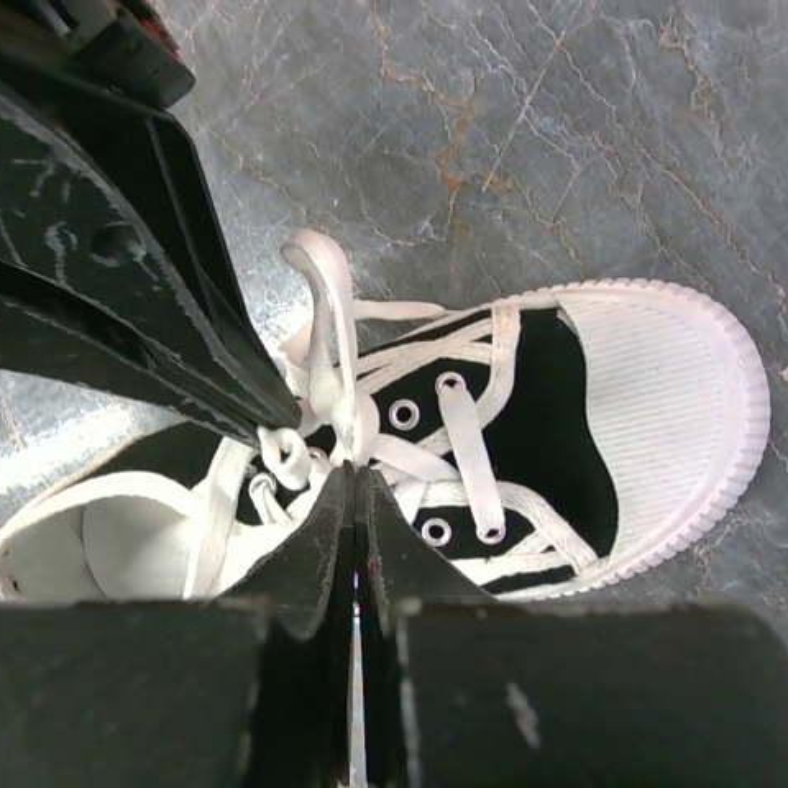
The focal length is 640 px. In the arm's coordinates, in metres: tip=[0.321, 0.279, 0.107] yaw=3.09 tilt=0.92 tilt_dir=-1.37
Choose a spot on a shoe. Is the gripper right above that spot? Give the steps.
Shoe: at (560, 435)
Going straight down, the gripper lands at: (397, 470)
Offset right in the picture ≈ 0.044 m
Offset up in the picture ≈ 0.009 m
Picture right, in the arm's axes = (cos(yaw), sin(yaw)) = (cos(3.09), sin(3.09)) = (-0.999, 0.052)
Picture up, in the arm's axes = (-sin(yaw), cos(yaw)) = (-0.052, -0.999)
Move = offset right × picture right + offset up × picture up = 0.044 × (-0.999, 0.052) + 0.009 × (-0.052, -0.999) = (-0.044, -0.007) m
Target = tip + move = (0.321, 0.279) + (-0.044, -0.007) = (0.277, 0.272) m
Distance to move = √((-0.044)² + (-0.007)²) = 0.045 m
Lined up (within 0.02 m)? 0.045 ≥ 0.02, so no
